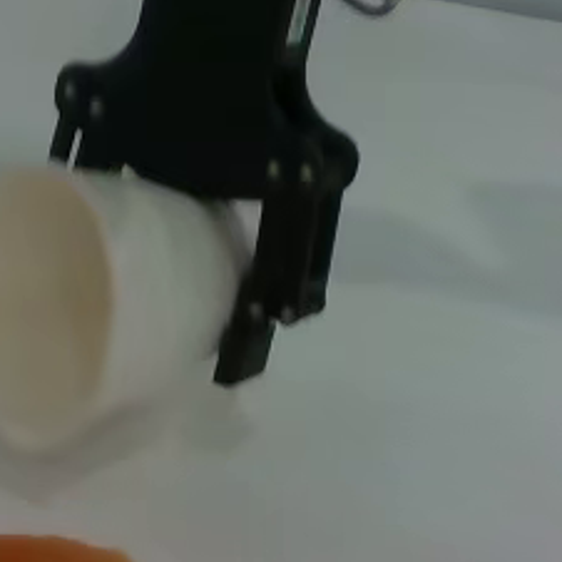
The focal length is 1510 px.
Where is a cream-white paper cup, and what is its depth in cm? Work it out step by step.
Pixel: (65, 299)
Opposite edges: (78, 438), (107, 174)
Size in the image = sqrt((107 - 78)^2 + (438 - 174)^2) = 266 px
Real size ≈ 7.5 cm
Distance from the camera = focal length * real size / size in the image = 1510 * 7.5 / 266 = 42.6 cm
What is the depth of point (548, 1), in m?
0.845
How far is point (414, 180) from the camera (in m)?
0.637
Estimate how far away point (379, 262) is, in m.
0.565
